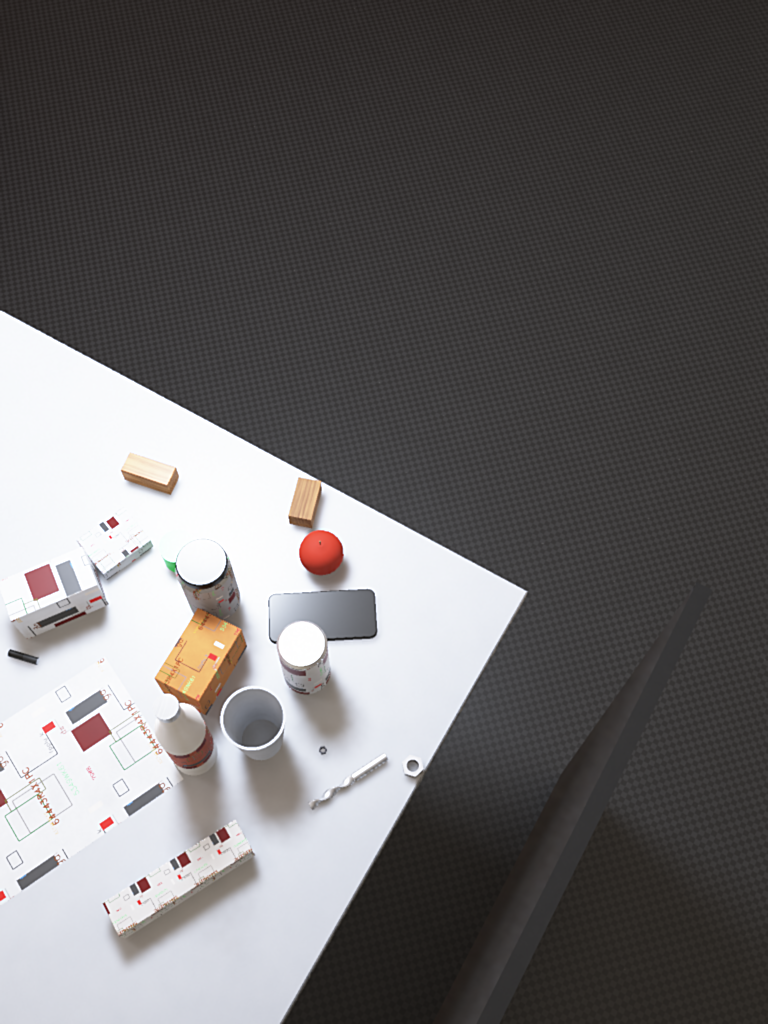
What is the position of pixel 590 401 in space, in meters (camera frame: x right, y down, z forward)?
(0.504, -0.270, 2.671)

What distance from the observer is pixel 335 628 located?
154.2cm

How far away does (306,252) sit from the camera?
9.387 ft

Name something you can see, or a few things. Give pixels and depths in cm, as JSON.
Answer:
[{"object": "block", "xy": [305, 502], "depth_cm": 160.3}]

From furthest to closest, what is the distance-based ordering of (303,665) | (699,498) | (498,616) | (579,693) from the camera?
(699,498)
(579,693)
(498,616)
(303,665)

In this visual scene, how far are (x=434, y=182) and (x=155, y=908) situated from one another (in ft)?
7.113

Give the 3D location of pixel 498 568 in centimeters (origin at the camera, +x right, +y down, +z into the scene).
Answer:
(25.9, 12.8, 247.9)

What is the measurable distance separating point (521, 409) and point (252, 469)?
1.149 meters

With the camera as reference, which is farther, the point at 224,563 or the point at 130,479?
the point at 130,479

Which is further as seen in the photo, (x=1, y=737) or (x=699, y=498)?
(x=699, y=498)

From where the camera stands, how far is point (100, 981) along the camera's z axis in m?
1.350

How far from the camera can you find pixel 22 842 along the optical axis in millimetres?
1421

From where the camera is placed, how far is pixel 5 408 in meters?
1.703

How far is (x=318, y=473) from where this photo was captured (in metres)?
2.581

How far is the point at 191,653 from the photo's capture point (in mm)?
1458

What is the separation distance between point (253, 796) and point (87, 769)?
226mm

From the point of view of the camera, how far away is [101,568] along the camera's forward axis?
1561mm

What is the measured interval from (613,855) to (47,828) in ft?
4.024
